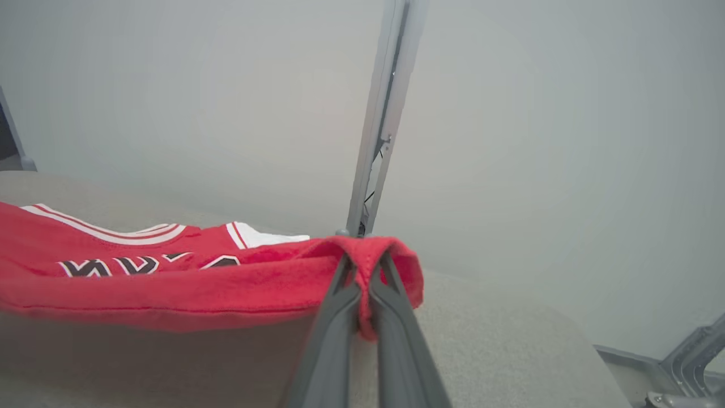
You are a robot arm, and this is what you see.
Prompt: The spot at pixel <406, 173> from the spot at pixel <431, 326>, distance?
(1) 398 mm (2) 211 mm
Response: 1

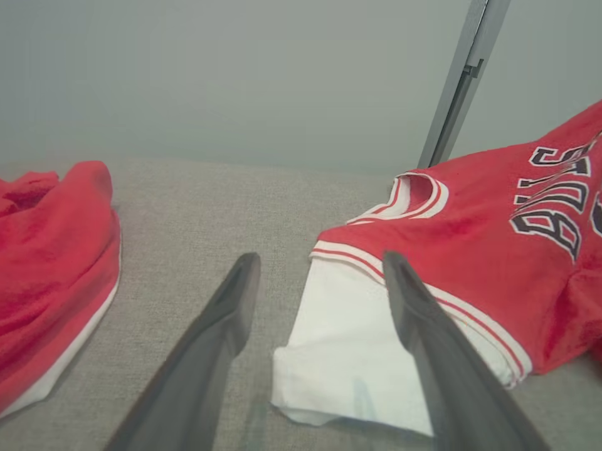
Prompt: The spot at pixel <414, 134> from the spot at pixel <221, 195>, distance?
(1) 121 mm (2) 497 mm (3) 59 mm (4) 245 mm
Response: 2

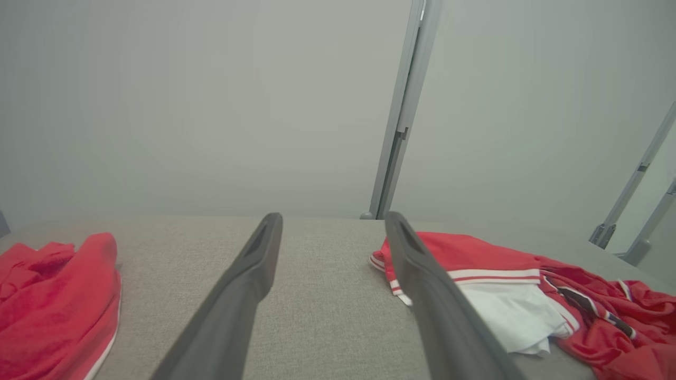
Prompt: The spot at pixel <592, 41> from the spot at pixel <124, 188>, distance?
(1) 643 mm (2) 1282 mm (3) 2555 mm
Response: 2

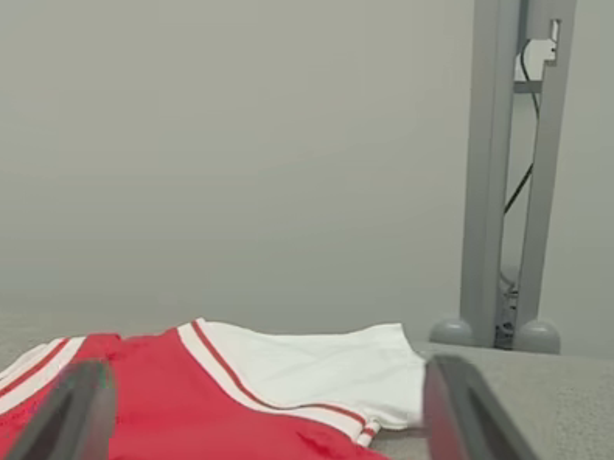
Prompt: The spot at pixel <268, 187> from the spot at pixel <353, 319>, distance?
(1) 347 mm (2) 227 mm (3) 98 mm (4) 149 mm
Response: 4

